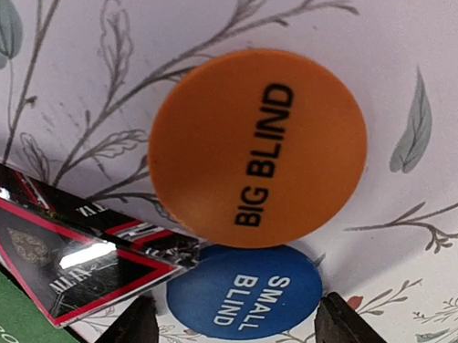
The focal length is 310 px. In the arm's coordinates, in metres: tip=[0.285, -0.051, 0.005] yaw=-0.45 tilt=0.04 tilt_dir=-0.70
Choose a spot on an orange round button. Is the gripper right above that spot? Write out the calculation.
Orange round button: at (258, 153)
Where the gripper would land: (236, 310)
Gap right in the picture ≈ 0.005 m
Gap up in the picture ≈ 0.059 m
Picture right, in the arm's axes = (cos(yaw), sin(yaw)) = (cos(-0.45), sin(-0.45)) = (0.900, -0.435)
Picture up, in the arm's axes = (-sin(yaw), cos(yaw)) = (0.435, 0.900)
Move = gap right · picture right + gap up · picture up = 0.005 · (0.900, -0.435) + 0.059 · (0.435, 0.900) = (0.030, 0.051) m
Target = tip + move = (0.285, -0.051) + (0.030, 0.051) = (0.315, 0.000) m
Distance to move = √(0.030² + 0.051²) = 0.059 m
Lined up (within 0.02 m)? 0.059 ≥ 0.02, so no
